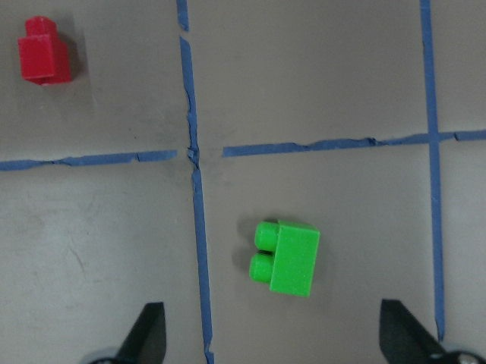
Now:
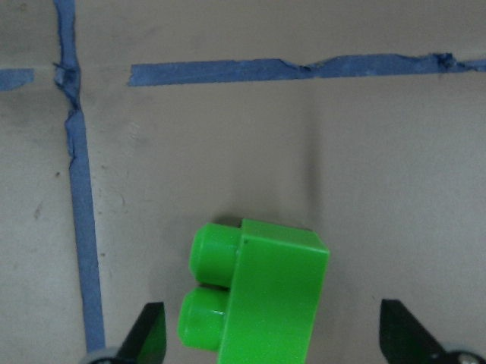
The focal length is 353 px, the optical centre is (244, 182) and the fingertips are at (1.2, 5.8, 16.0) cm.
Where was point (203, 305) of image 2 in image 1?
[261, 260]
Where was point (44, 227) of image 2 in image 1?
[180, 227]
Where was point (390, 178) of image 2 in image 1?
[349, 198]
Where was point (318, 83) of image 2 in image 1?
[312, 153]
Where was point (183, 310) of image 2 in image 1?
[251, 263]
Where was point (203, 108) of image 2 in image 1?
[257, 166]
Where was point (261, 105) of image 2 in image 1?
[285, 164]
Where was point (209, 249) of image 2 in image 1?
[264, 233]
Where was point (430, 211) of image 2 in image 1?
[370, 215]
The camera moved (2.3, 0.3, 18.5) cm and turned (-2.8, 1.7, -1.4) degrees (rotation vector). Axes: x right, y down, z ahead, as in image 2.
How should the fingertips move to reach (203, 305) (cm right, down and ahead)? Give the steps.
Match in image 1: (261, 260)
Lens distortion: small
Corrected for the turn = (261, 260) rotated by (2.8, -1.7, 1.4) degrees = (249, 242)
Shift in y = 242 − 305 = -63 px
Pixels from centre = 242 − 182 = 60 px
Depth = (focal length × move down − pixels from centre × move ahead) / shift = (353 × 0.3 − 60 × 18.5) / (-63) = (105.9 − 1110) / (-63) = -1004.1 / (-63) = 15.9 cm
Right of the camera = (x − centre x) × depth / focal length = (203 − 244) × 15.9 / 353 = -1.8 cm
Down from the camera = (y − centre y) × depth / focal length = (305 − 182) × 15.9 / 353 = 5.5 cm
From the fingertips = (right, down, depth) − fingertips = (-1.8, 5.5, 15.9) − (1.2, 5.8, 16.0) = (-3.0, -0.3, -0.1) cm
Between the fingers? maybe
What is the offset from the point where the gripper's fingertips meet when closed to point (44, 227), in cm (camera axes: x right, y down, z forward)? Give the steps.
Match in image 1: (180, 227)
Lens distortion: small
Corrected for the turn = (180, 227) rotated by (2.8, -1.7, 1.4) degrees = (169, 208)
Shift in x = 169 − 44 = 125 px
Pixels from centre = 169 − 244 = -75 px
Depth = (focal length × move right − pixels from centre × move ahead) / shift = (353 × 2.3 − (-75) × 18.5) / 125 = (811.9 − (-1387.5)) / 125 = 2199.4 / 125 = 17.6 cm
Right of the camera = (x − centre x) × depth / focal length = (44 − 244) × 17.6 / 353 = -10.0 cm
Down from the camera = (y − centre y) × depth / focal length = (227 − 182) × 17.6 / 353 = 2.2 cm
From the fingertips = (right, down, depth) − fingertips = (-10.0, 2.2, 17.6) − (1.2, 5.8, 16.0) = (-11.2, -3.6, 1.6) cm
Between the fingers? no
